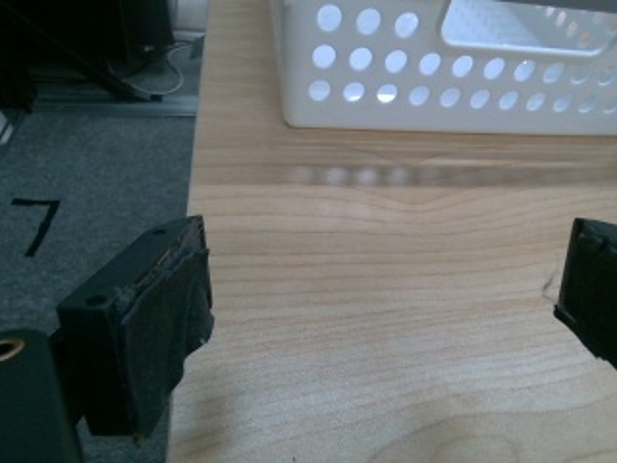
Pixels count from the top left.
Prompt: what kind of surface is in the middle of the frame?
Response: It's a light surface with a wood-grain look.

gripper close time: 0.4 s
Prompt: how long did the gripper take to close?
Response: The gripper took 0.4 s to close.

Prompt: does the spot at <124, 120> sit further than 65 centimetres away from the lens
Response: yes

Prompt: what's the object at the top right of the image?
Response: It's a white plastic basket with round holes in its side.

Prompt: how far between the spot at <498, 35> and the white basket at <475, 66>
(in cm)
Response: It's about 15.0 centimetres.

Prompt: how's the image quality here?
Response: A bit soft and grainy, dim on the left

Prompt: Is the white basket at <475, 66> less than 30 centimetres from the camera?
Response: yes

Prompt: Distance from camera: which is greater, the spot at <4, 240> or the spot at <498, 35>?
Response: The spot at <4, 240>.

